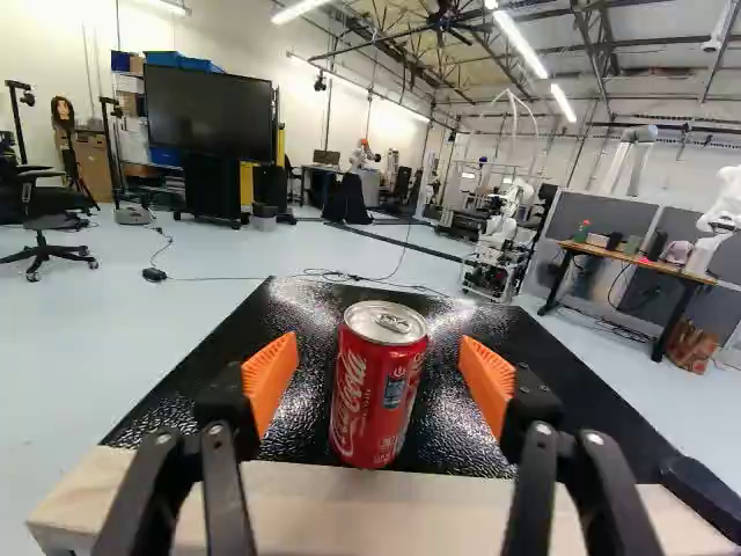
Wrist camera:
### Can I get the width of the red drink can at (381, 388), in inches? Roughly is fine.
I'd put it at 2 in.

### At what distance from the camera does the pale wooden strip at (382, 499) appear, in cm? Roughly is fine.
It's 17 cm away.

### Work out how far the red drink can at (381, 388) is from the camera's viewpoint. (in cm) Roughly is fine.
Roughly 16 cm from the viewpoint.

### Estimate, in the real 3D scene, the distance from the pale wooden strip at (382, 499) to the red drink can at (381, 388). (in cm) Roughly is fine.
It's about 7 cm.

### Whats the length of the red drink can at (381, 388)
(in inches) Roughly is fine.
About 4 in.

